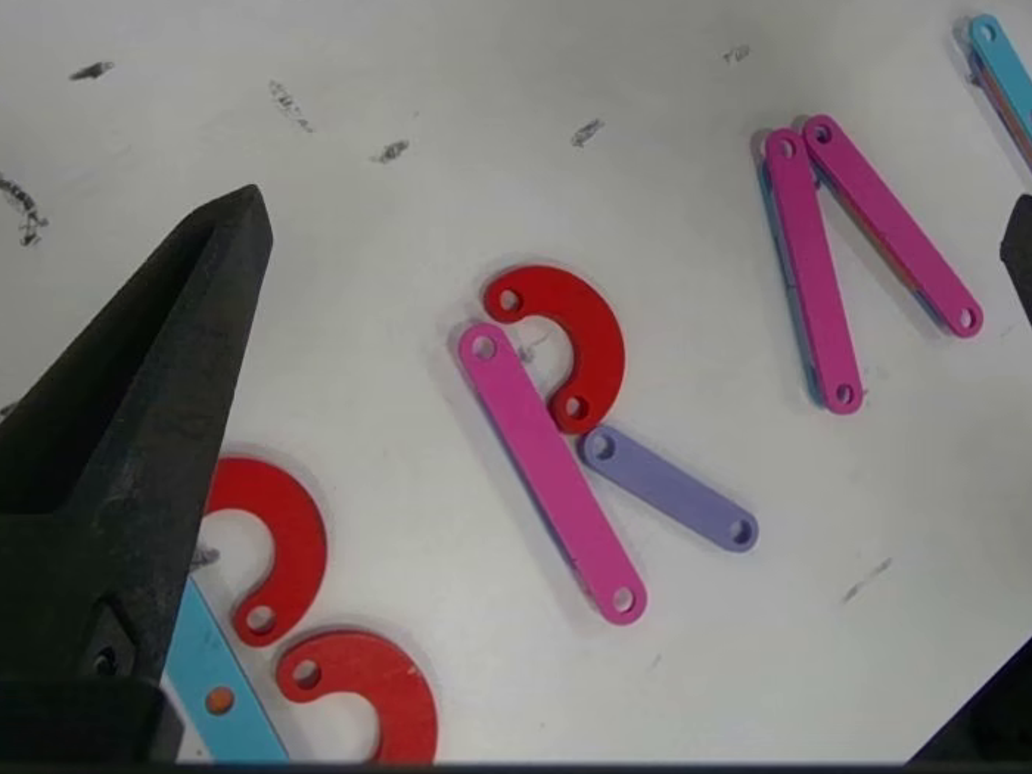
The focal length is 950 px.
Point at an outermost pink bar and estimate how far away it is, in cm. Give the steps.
Location: (844, 164)
Edges: (807, 120), (975, 332)
Apparent size = sqrt((975 - 807)**2 + (332 - 120)**2) = 270 px
True size ~ 13.0 cm
Depth = focal length * true size / apparent size = 950 * 13.0 / 270 = 45.7 cm
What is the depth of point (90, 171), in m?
0.346
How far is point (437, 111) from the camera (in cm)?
39.4
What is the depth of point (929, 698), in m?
0.421
